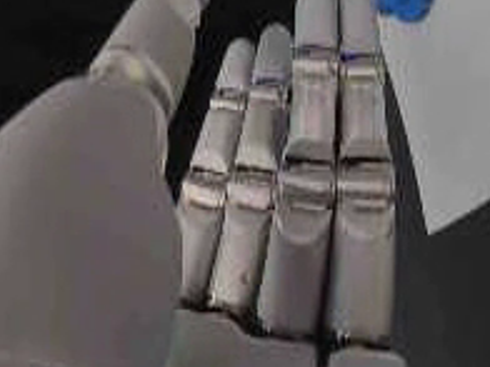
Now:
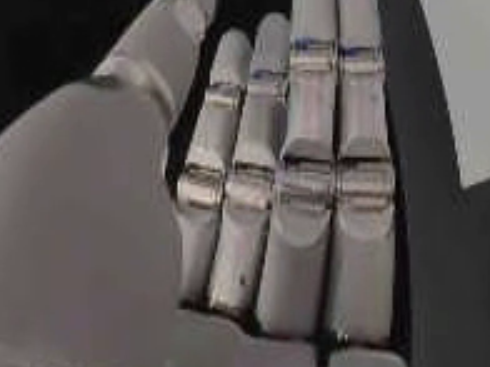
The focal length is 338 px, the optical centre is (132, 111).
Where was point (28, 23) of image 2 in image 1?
[28, 79]
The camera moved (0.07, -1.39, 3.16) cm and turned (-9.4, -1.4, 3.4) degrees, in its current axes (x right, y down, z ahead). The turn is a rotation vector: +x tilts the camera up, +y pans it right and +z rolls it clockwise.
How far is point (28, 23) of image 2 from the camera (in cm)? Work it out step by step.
Same point in image 1: (28, 79)
Lens distortion: too large to triangulate
Depth by eye ~ 84.3 cm
